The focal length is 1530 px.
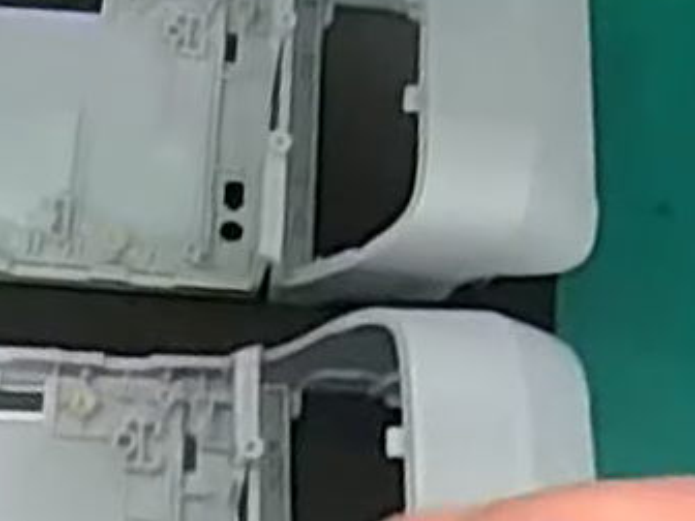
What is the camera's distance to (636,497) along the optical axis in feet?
0.560

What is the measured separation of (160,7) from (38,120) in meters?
0.040

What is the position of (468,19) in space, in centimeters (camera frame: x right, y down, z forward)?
(2.3, -4.7, 30.3)

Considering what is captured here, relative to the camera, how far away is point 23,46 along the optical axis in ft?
1.139

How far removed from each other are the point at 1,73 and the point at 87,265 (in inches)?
2.14

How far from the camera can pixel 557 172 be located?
0.997ft

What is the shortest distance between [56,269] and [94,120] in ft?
0.125

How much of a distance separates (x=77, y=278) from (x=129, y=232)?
0.015 metres

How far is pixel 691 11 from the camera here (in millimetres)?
385

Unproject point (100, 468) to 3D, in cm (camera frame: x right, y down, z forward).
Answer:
(-4.9, 4.2, 30.5)

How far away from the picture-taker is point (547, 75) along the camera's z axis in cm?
30.6

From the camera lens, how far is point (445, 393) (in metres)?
0.277

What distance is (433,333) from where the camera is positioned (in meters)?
0.283

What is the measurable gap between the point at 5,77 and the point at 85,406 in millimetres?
83

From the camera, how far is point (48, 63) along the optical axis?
13.61 inches

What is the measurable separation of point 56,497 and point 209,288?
0.056 metres

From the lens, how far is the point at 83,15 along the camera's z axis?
352 mm

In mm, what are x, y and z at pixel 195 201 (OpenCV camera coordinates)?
(-33, -13, 335)
